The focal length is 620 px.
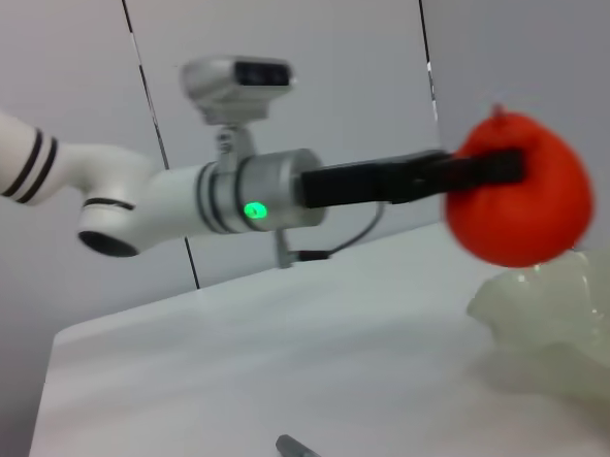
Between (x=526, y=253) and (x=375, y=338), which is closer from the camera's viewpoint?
(x=526, y=253)

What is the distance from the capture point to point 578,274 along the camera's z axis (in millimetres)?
545

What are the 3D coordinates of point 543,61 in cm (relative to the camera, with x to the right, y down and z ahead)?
(25.9, -18.2, 68.2)

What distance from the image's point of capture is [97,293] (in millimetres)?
840

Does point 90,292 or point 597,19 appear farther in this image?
point 90,292

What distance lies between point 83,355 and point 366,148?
1.539 feet

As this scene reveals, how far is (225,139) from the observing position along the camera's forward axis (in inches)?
18.19

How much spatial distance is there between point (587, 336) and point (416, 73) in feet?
1.643

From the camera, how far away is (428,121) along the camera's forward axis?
0.922 meters

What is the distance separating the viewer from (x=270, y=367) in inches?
22.84

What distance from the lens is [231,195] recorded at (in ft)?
1.498

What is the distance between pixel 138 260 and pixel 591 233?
1.849 feet

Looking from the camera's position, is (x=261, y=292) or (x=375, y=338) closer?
(x=375, y=338)

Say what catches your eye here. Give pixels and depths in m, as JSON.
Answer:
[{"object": "fruit", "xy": [516, 200], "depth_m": 0.371}]

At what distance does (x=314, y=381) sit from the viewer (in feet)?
1.760

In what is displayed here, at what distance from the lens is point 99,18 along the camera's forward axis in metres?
0.771

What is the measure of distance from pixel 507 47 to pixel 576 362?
0.452 metres

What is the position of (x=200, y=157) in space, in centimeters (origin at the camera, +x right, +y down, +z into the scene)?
(-13.9, -9.5, 84.1)
